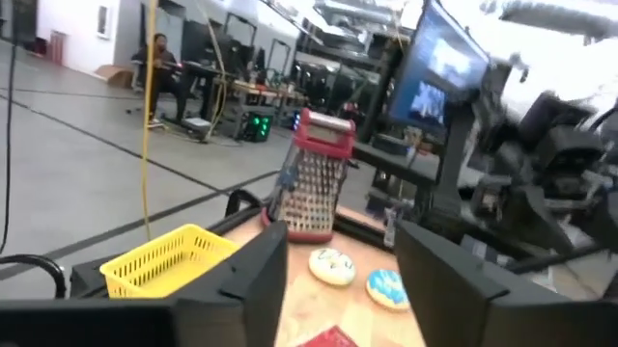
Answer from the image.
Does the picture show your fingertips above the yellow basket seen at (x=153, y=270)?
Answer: yes
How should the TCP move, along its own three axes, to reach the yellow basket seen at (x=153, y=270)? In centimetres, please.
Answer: 21.7 to the left, 19.7 down and 24.1 forward
